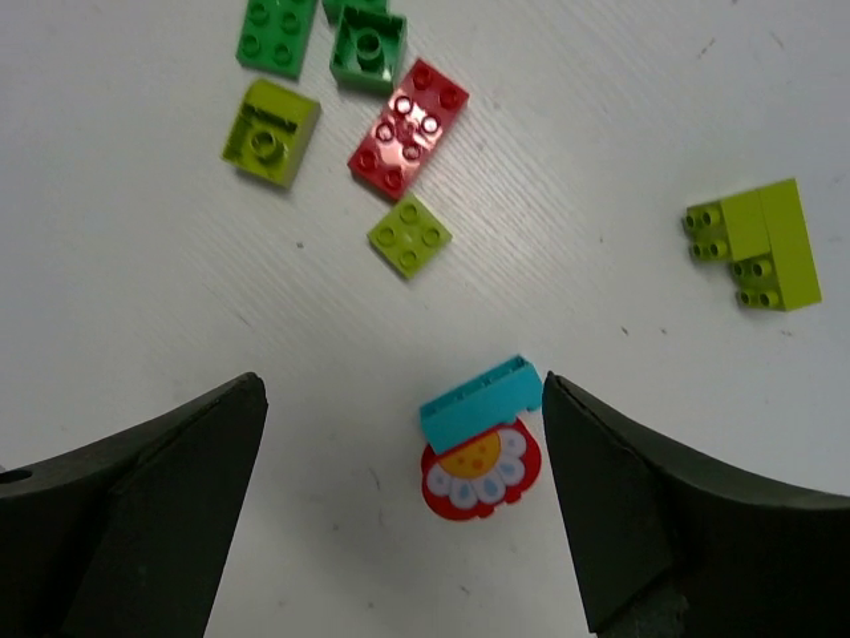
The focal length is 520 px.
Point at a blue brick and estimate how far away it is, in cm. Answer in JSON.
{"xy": [492, 399], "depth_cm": 25.7}
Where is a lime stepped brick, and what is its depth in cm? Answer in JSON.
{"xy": [275, 120], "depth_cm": 25.8}
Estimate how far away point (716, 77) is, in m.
0.28
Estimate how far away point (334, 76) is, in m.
0.26
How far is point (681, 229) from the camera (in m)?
0.28
